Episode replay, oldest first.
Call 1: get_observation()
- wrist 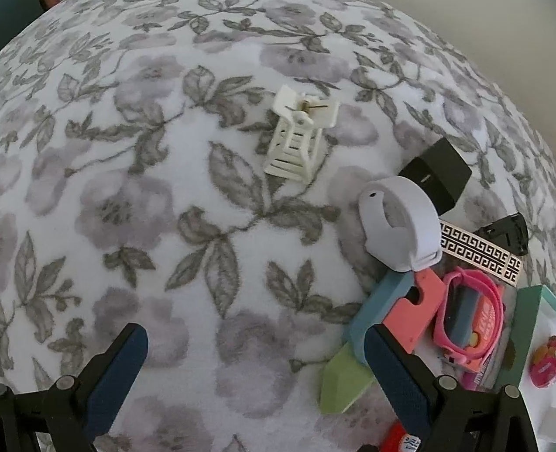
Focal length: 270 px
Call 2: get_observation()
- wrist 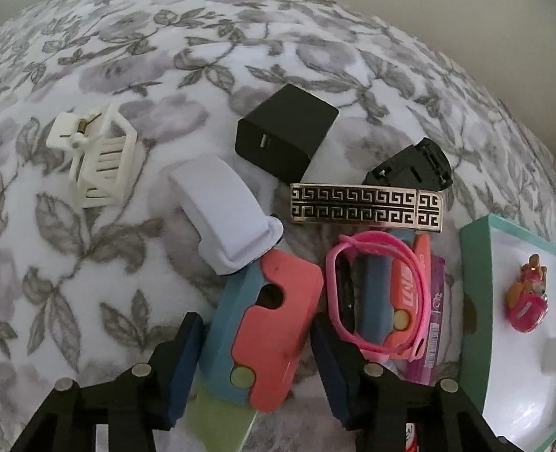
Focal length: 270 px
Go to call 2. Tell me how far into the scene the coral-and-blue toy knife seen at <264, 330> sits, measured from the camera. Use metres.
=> 0.103 m
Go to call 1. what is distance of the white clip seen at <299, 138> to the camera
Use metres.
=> 0.141 m
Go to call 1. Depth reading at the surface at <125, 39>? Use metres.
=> 0.203 m
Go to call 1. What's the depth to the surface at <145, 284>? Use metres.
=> 0.137 m
